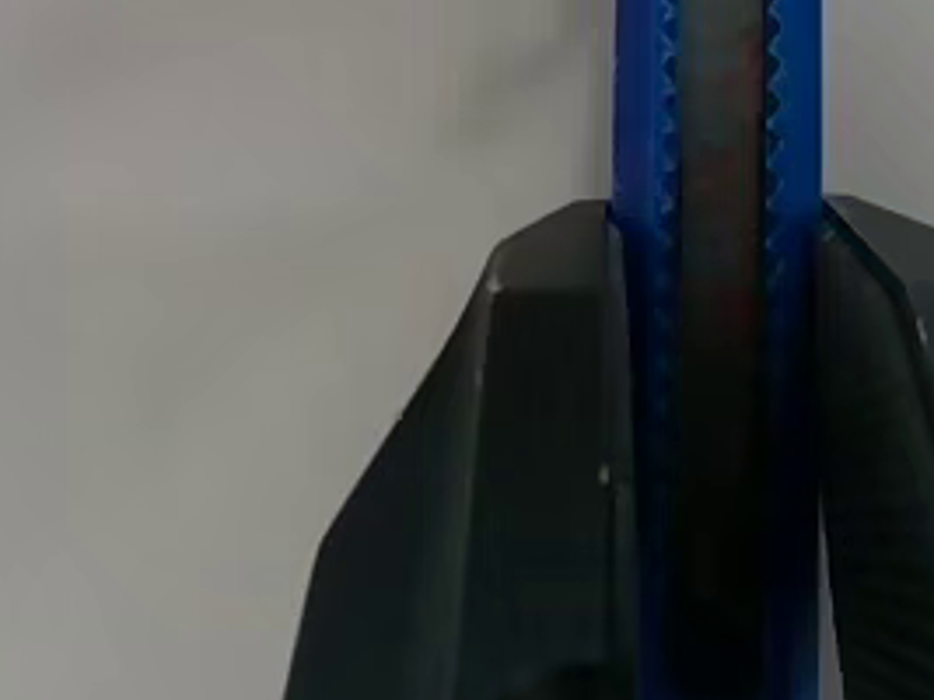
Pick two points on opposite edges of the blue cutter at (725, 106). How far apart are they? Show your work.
True size ≈ 1.5 cm
Edge pixels: (612, 104), (822, 108)
Size in the image = √((822 - 612)² + (108 - 104)²) = 210 px
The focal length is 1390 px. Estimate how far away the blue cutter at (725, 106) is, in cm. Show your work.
Distance from the camera = focal length · true size / size in the image = 1390 · 1.5 / 210 = 9.9 cm
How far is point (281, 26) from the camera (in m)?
0.118
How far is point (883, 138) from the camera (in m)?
0.111
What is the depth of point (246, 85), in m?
0.117
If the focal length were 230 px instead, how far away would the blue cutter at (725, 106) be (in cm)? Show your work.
Distance from the camera = focal length · true size / size in the image = 230 · 1.5 / 210 = 1.6 cm
